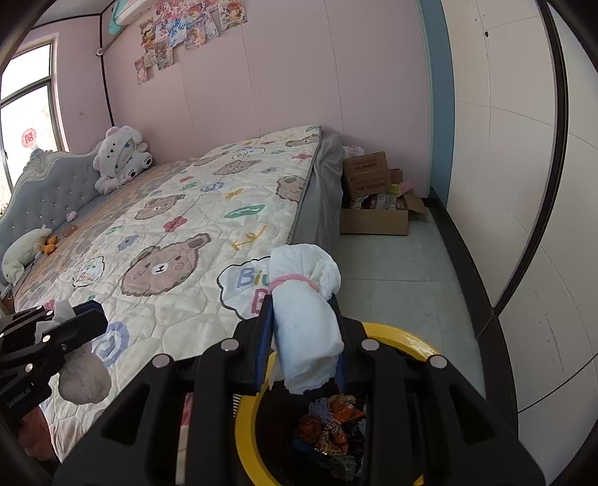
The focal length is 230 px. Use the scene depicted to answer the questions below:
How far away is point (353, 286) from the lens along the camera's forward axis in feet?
3.511

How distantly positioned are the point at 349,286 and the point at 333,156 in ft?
2.133

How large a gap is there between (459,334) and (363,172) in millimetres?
1023

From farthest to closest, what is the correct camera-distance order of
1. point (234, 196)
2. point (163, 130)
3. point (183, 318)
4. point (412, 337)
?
point (163, 130) > point (234, 196) > point (183, 318) > point (412, 337)

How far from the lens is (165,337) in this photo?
0.277m

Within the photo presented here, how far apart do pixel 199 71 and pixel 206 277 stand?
178.6 centimetres

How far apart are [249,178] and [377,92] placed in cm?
107.1

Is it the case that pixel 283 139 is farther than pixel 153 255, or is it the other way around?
pixel 283 139

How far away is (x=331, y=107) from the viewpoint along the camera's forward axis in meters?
1.332

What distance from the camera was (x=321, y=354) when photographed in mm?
75

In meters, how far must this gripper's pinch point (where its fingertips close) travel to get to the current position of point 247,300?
0.223

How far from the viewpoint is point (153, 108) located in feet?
5.042

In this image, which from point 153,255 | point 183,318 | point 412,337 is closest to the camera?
point 412,337

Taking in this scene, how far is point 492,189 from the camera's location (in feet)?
2.015

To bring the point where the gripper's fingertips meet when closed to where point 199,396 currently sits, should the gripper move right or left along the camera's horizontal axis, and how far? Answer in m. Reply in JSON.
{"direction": "left", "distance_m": 0.031}

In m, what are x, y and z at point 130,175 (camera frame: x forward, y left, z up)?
(1.684, 1.622, 0.641)

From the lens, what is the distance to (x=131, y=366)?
228 millimetres

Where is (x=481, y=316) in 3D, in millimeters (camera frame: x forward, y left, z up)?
(661, -712, -292)

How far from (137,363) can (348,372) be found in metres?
0.329

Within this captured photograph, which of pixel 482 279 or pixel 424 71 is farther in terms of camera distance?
pixel 424 71

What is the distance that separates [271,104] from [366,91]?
0.661 m

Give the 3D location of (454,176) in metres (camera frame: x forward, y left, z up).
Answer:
(0.978, -0.812, 0.348)

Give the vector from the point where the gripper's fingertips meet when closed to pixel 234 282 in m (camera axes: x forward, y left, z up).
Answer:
(0.234, 0.109, -0.029)

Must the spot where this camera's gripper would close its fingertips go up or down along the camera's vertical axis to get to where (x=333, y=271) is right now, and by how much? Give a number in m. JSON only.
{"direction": "up", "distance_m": 0.021}

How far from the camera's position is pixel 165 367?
61 mm

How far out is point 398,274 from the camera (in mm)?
1084

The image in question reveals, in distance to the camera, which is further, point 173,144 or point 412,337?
point 173,144
